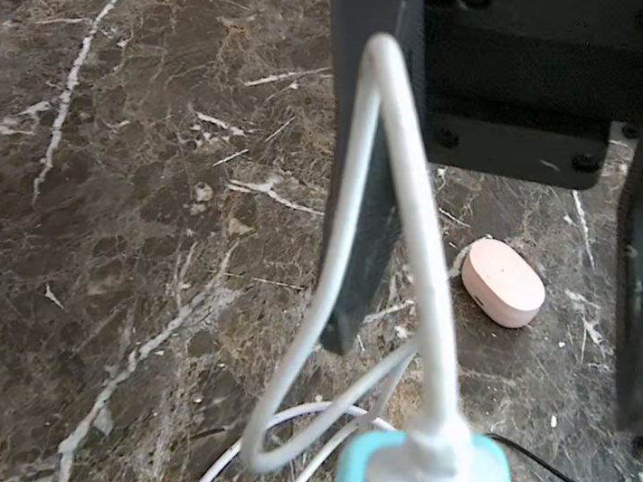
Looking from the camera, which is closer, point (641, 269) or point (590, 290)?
point (641, 269)

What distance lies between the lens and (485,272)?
1.287ft

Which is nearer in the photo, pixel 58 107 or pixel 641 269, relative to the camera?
pixel 641 269

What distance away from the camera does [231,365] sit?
1.157 feet

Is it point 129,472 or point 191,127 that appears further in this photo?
point 191,127

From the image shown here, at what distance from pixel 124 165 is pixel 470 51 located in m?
0.328

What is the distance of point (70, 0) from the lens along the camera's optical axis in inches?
21.32

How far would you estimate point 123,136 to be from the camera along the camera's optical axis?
0.450 m

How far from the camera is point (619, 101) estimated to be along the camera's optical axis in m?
0.145

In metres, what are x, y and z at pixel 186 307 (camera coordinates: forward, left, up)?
(0.372, 0.074, -0.034)

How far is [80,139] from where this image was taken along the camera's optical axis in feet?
1.450

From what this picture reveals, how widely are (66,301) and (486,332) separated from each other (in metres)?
0.249

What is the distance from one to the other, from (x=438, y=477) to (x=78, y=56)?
501mm

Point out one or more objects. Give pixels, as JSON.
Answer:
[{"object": "white cable", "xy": [405, 174]}]

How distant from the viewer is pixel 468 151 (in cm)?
17.0

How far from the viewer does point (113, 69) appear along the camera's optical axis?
49.4cm

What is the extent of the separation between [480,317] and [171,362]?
192 millimetres

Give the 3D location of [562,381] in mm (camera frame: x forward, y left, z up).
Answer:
(379, -156, -84)
